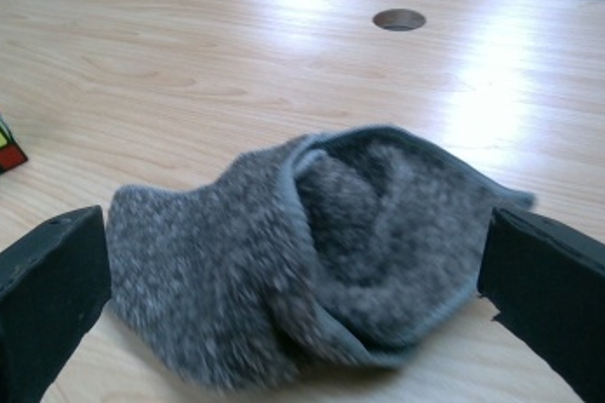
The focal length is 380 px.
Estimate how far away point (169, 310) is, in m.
0.168
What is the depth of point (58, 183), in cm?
25.7
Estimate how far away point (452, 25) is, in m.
0.349
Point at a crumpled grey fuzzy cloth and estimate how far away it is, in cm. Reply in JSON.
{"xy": [303, 247], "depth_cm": 13.7}
